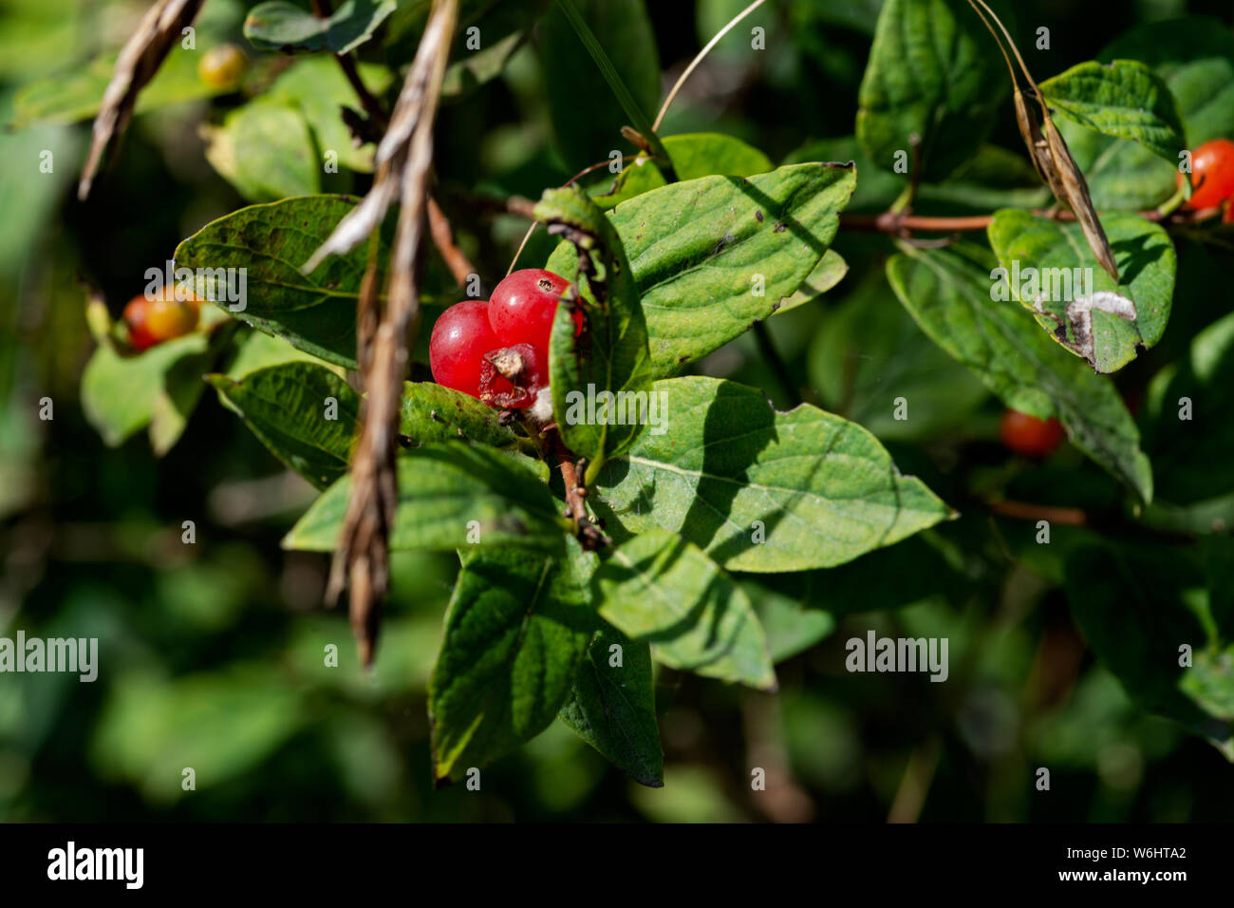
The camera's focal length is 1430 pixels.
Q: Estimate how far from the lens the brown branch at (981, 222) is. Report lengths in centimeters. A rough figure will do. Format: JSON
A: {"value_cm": 18}
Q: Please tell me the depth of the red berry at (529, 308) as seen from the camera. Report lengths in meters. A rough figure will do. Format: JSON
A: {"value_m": 0.14}
